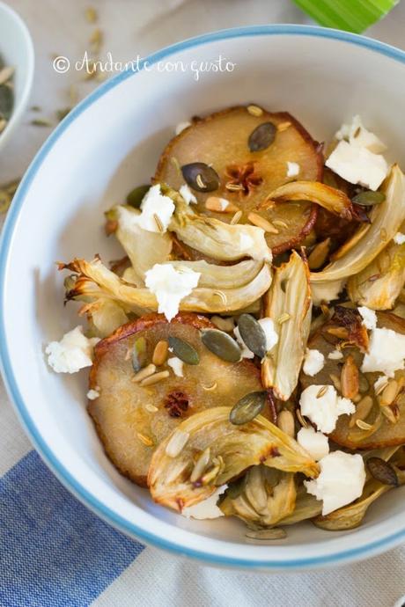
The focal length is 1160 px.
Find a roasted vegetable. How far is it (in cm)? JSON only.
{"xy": [147, 302], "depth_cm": 39.4}
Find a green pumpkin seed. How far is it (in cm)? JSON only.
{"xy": [221, 345], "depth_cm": 38.8}
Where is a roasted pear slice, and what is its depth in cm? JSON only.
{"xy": [164, 398], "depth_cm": 39.3}
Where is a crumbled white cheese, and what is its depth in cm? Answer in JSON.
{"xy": [338, 480], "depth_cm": 38.1}
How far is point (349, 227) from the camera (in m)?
0.41
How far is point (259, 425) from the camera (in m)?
0.38
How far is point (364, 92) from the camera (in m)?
0.42
